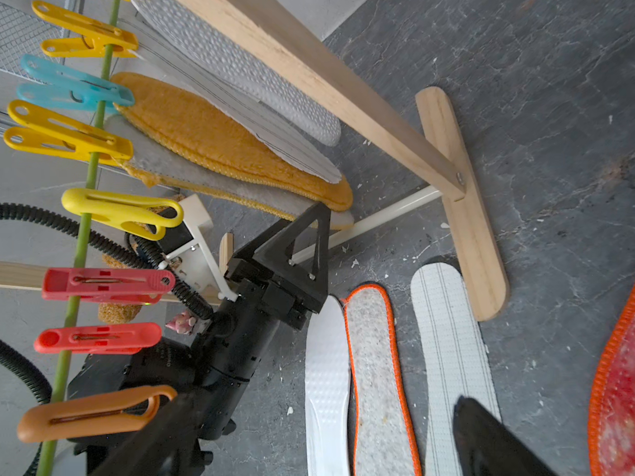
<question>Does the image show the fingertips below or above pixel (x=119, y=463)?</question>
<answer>above</answer>
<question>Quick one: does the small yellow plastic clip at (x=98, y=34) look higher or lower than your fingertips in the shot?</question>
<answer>higher</answer>
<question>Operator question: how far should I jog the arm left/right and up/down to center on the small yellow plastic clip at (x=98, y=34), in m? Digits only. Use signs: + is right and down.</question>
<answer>[-0.152, -0.110]</answer>
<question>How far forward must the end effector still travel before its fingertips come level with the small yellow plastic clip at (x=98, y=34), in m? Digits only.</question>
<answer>0.169</answer>
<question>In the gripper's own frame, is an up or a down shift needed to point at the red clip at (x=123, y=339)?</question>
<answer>down</answer>
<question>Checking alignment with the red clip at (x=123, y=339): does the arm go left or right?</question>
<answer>left</answer>
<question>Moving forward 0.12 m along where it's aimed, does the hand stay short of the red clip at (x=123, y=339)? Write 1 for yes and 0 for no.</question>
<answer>0</answer>
